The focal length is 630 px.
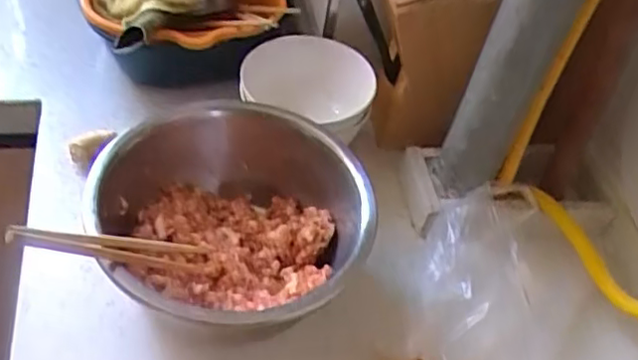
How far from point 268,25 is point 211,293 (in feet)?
0.88

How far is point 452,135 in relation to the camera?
0.58 metres

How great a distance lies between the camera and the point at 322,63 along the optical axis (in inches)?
25.98

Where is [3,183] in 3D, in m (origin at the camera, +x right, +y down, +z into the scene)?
(-0.371, 0.004, 0.742)

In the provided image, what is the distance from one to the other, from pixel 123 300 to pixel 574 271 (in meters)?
0.41

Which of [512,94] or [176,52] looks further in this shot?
[176,52]

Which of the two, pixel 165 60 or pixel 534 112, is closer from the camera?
pixel 534 112

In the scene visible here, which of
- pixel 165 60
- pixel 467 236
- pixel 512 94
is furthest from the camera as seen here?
pixel 165 60

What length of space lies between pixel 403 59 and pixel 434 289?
0.22m

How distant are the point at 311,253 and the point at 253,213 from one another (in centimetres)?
7.1

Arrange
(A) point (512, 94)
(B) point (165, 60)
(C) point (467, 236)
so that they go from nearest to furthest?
(A) point (512, 94) → (C) point (467, 236) → (B) point (165, 60)

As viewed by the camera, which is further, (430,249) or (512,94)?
(430,249)

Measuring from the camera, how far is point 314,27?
65.7cm

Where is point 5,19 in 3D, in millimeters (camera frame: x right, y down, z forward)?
(-477, -244, 960)

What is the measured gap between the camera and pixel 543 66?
1.651ft

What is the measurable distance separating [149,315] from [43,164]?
25.8 cm

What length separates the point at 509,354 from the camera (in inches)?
20.90

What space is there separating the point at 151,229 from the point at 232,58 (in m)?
0.19

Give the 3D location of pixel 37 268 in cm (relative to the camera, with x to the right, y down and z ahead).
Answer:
(-24.7, 7.7, 55.5)

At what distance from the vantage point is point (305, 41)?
0.65m

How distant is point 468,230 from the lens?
22.68 inches

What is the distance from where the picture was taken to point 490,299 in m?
0.54

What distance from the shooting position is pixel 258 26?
614 millimetres
